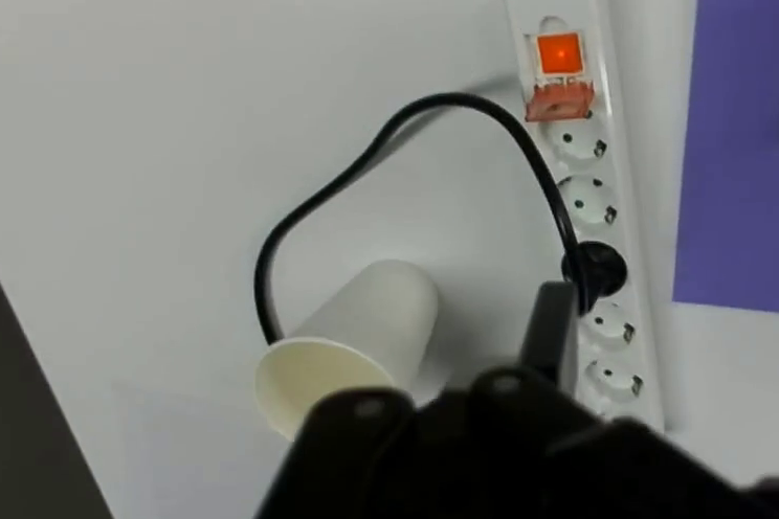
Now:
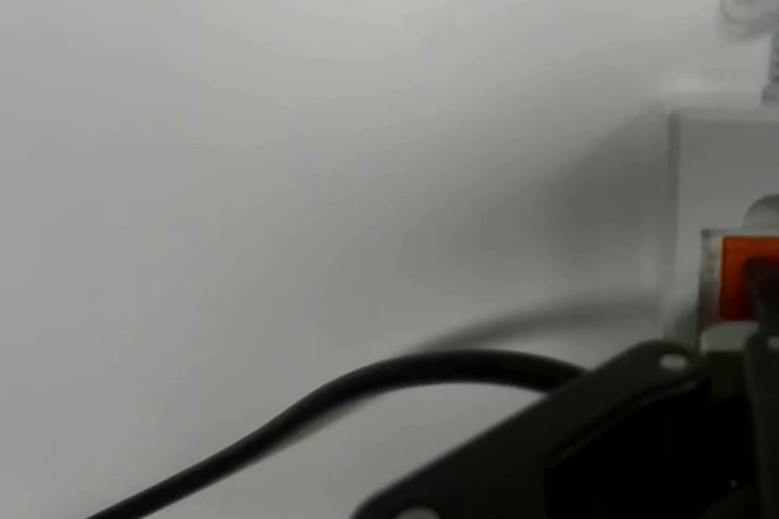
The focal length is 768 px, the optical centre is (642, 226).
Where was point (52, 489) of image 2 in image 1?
[283, 187]
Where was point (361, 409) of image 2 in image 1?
[410, 137]
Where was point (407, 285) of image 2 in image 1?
[419, 75]
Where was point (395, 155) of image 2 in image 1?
[401, 13]
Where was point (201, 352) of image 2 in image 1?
[335, 116]
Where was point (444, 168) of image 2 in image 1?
[424, 17]
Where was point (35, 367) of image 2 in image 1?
[265, 130]
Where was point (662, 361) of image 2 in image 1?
on the gripper
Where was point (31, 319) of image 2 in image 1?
[260, 108]
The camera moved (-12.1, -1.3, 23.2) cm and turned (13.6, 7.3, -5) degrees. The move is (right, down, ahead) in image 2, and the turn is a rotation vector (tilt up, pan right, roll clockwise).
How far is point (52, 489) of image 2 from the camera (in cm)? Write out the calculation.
Same point in image 1: (283, 187)
Lens distortion: small
Corrected for the turn = (283, 187) rotated by (-13.6, -7.3, 5) degrees = (147, 336)
Parallax in y = 336 − 489 = -153 px
Pixels from centre = 336 − 226 = 110 px
Depth = (focal length × move down − pixels from centre × move ahead) / parallax = (768 × (-1.3) − 110 × 23.2) / (-153) = (-998.4 − 2552) / (-153) = -3550.4 / (-153) = 23.2 cm
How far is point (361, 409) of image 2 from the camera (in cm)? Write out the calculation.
Same point in image 1: (410, 137)
Lens distortion: small
Corrected for the turn = (410, 137) rotated by (-13.6, -7.3, 5) degrees = (300, 295)
Parallax in y = 295 − 409 = -114 px
Pixels from centre = 295 − 226 = 69 px
Depth = (focal length × move down − pixels from centre × move ahead) / parallax = (768 × (-1.3) − 69 × 23.2) / (-114) = (-998.4 − 1600.8) / (-114) = -2599.2 / (-114) = 22.8 cm
